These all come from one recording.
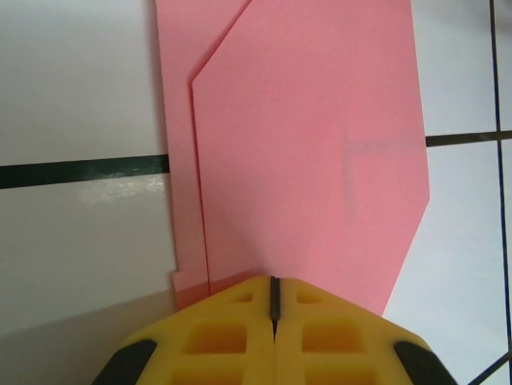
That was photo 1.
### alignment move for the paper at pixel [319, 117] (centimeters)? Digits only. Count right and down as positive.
(1.3, -3.4)

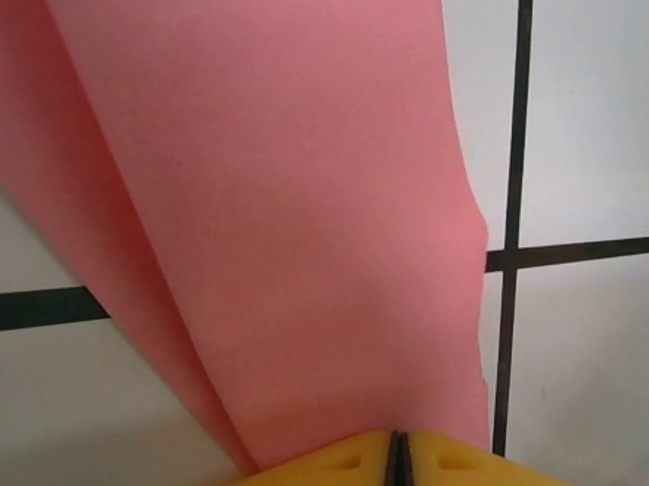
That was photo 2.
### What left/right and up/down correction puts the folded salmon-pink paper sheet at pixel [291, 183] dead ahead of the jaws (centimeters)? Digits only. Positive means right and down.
(-1.4, -4.6)

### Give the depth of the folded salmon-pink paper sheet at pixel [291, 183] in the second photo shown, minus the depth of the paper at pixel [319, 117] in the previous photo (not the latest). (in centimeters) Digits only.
-3.2

